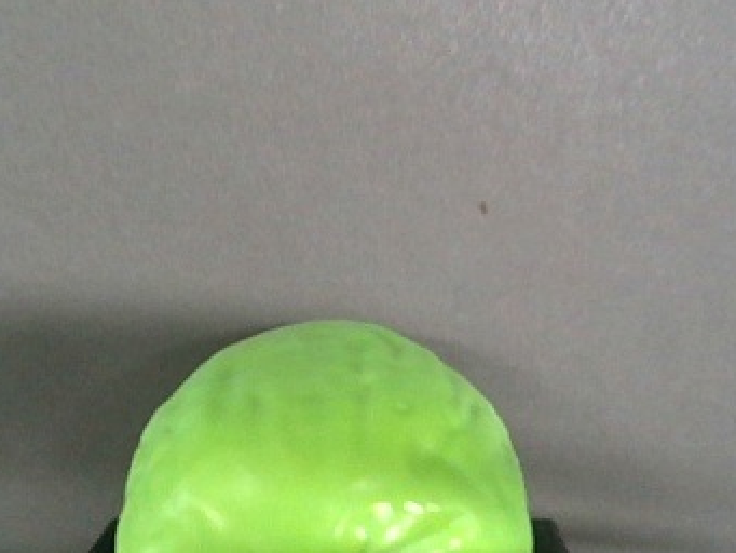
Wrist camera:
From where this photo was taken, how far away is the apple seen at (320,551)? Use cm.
Looks like 11.7 centimeters.
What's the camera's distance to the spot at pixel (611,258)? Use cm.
Maybe 18.4 centimeters.
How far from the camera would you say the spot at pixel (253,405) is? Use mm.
It's roughly 129 millimeters from the lens.
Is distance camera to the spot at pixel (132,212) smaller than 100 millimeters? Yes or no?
no
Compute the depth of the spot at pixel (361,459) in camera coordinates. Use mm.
Maybe 122 millimeters.
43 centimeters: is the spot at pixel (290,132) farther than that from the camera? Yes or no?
no
